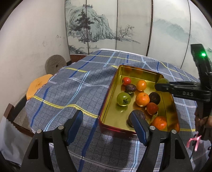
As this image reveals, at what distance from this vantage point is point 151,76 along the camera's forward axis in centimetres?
28.0

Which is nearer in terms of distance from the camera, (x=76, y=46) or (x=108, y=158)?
(x=108, y=158)

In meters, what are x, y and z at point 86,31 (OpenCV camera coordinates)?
(-0.317, -0.961, 1.057)

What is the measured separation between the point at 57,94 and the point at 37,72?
1334 millimetres

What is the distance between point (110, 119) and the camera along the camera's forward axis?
187 mm

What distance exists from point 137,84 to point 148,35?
2.629 ft

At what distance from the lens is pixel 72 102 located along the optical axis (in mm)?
201

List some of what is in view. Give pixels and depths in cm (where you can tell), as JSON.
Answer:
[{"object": "red tomato", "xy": [126, 81], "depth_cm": 25.8}, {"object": "dark fruit", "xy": [140, 115]}, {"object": "orange stool", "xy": [37, 86], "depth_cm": 52.1}, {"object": "stone wheel", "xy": [55, 64], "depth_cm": 124.9}, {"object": "green tomato", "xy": [123, 99], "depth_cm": 19.5}, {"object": "blue-grey plaid cloth", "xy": [74, 90], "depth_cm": 25.5}]

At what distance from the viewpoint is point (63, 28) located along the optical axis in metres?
1.102

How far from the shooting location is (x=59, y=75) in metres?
0.328

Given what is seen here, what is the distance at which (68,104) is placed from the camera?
0.209m

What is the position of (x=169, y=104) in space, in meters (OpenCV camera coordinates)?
(0.178, 0.042, 0.175)

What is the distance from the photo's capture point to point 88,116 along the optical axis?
18.8 centimetres

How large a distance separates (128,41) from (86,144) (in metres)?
1.109

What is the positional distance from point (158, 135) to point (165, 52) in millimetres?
1001

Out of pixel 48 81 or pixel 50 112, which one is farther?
pixel 48 81

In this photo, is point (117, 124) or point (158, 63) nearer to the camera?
point (117, 124)

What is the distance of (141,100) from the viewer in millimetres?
196
